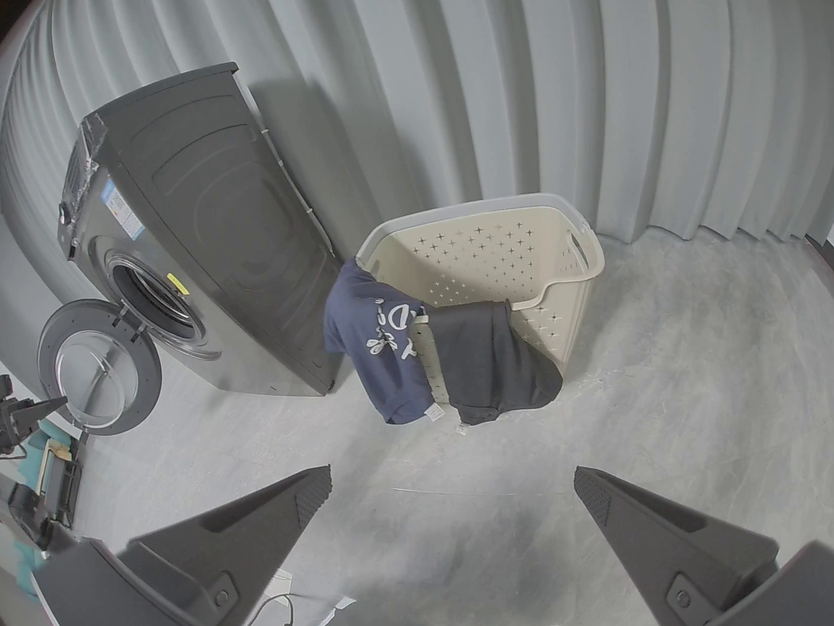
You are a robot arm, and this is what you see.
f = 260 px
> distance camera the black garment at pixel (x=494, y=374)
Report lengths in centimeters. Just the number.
39
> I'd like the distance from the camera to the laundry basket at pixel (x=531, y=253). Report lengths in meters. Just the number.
0.54
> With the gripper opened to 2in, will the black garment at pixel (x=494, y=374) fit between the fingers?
no
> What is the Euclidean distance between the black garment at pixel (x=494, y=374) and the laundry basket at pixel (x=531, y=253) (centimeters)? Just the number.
30
